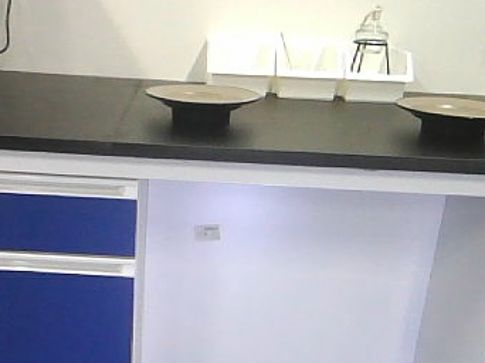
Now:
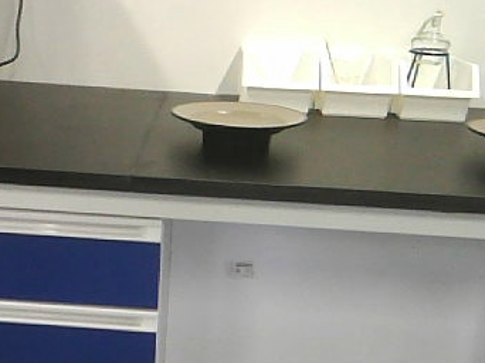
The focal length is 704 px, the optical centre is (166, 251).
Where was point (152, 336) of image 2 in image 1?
[131, 280]
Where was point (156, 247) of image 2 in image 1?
[133, 203]
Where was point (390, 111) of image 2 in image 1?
[337, 94]
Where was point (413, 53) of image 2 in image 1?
[357, 43]
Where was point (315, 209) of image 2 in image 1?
[265, 168]
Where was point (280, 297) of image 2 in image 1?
[242, 256]
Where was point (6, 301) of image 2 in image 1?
[6, 252]
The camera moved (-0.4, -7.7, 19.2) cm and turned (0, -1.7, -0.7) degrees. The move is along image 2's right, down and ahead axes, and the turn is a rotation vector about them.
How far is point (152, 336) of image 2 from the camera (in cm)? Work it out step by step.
Match in image 1: (131, 280)
Lens distortion: small
Without the rotation = (131, 280) rotated by (0, 1.7, 0.7) degrees = (152, 280)
Parallax in y = 280 - 336 = -56 px
Pixels from centre = 280 - 251 = 29 px
Depth = (focal length * move down - pixels from centre * move ahead) / parallax = (704 * (-7.7) - 29 * 19.2) / (-56) = (-5420.8 - 556.8) / (-56) = -5977.6 / (-56) = 106.7 cm
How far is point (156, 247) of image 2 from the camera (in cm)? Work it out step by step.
Match in image 1: (133, 203)
Lens distortion: small
Without the rotation = (133, 203) rotated by (0, 1.7, 0.7) degrees = (154, 203)
Parallax in y = 203 - 247 = -44 px
Pixels from centre = 203 - 251 = -48 px
Depth = (focal length * move down - pixels from centre * move ahead) / parallax = (704 * (-7.7) - (-48) * 19.2) / (-44) = (-5420.8 - (-921.6)) / (-44) = -4499.2 / (-44) = 102.3 cm
